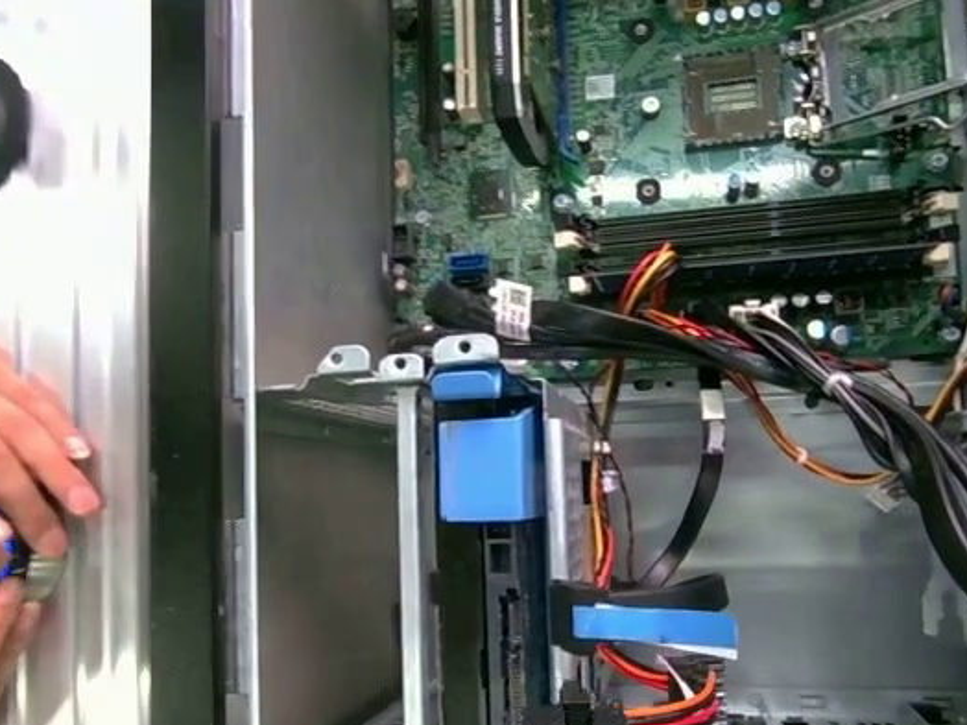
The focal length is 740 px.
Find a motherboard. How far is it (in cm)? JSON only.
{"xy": [763, 137], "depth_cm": 31.3}
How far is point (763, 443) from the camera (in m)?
0.325
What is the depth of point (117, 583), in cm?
39.0
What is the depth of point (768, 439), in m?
0.324
